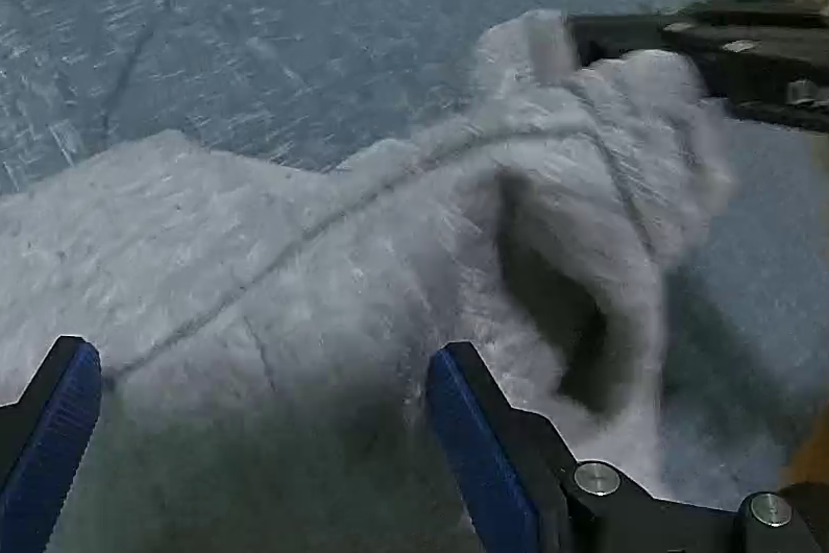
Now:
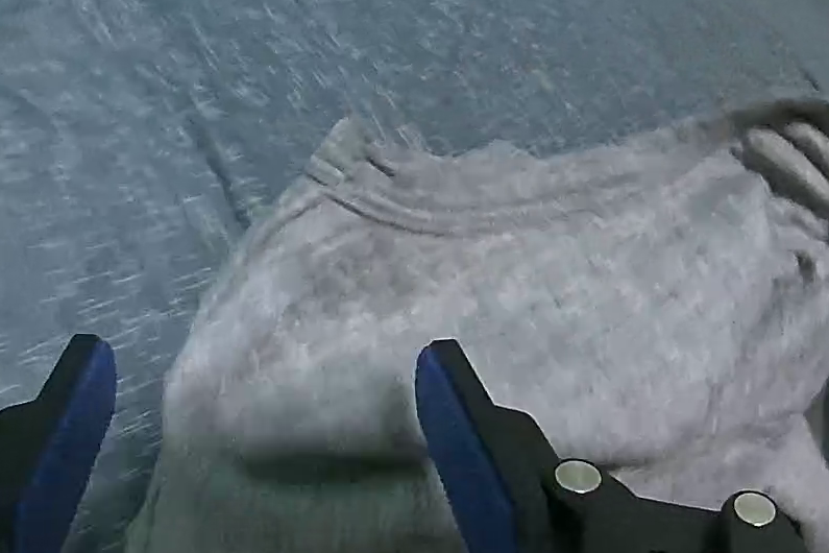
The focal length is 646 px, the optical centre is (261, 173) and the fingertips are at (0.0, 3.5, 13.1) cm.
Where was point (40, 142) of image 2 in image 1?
out of view
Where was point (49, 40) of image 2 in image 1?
out of view
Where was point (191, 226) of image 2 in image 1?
out of view
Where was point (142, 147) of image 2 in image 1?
out of view
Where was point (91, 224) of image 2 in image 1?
out of view
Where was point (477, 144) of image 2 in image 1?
[146, 134]
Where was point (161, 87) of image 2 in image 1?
out of view
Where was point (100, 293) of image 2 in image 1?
out of view
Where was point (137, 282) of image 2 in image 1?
out of view
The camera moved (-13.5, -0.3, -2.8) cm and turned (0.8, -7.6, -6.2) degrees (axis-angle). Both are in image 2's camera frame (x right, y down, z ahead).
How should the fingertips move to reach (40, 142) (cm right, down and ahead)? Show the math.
In image 1: out of view, so can't triangulate
Depth by eye ≈ 29.8 cm
Right of the camera ≈ -10.7 cm
Down from the camera ≈ -1.5 cm
From the fingertips = (right, down, depth) - fingertips = (-10.7, -1.5, 29.8) - (0.0, 3.5, 13.1) = (-10.7, -5.0, 16.7) cm
Would the fingertips close on that exact spot? no
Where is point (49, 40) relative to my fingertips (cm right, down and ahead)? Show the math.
In image 1: out of view, so can't triangulate
Depth by eye ≈ 33.4 cm
Right of the camera ≈ -11.6 cm
Down from the camera ≈ -7.3 cm
From the fingertips = (right, down, depth) - fingertips = (-11.6, -7.3, 33.4) - (0.0, 3.5, 13.1) = (-11.6, -10.8, 20.3) cm
Would the fingertips close on that exact spot? no
